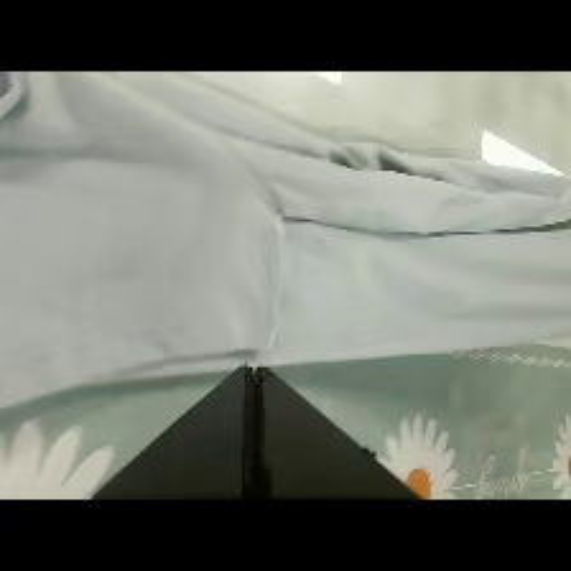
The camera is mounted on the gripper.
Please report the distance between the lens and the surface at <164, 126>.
About 13.0 inches

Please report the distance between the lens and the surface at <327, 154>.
About 16.5 inches

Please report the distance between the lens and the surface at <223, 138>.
About 14.1 inches

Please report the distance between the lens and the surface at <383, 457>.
About 17.9 inches

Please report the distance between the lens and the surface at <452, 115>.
About 20.8 inches

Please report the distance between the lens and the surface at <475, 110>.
About 21.9 inches

